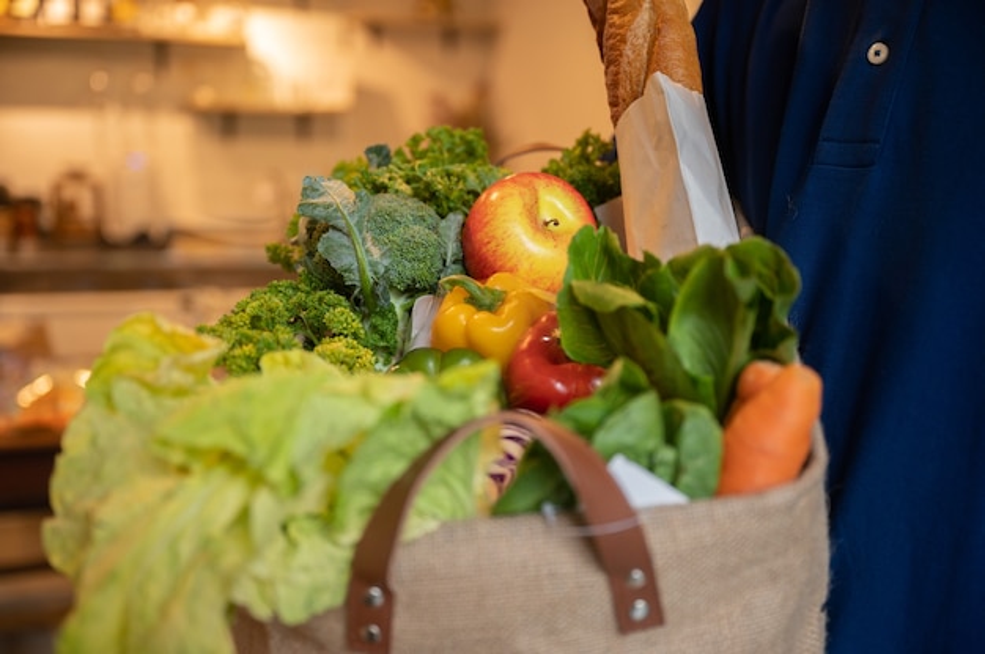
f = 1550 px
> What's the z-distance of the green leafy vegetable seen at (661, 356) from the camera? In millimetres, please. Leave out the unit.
774
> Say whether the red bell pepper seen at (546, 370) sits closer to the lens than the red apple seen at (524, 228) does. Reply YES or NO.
YES
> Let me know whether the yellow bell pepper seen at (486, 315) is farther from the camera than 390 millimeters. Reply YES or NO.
YES
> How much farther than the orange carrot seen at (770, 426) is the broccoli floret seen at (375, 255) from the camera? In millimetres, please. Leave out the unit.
278
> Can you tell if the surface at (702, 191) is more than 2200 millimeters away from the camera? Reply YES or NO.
NO
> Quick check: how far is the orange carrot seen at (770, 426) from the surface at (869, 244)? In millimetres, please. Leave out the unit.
211
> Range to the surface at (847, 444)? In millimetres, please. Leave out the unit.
911
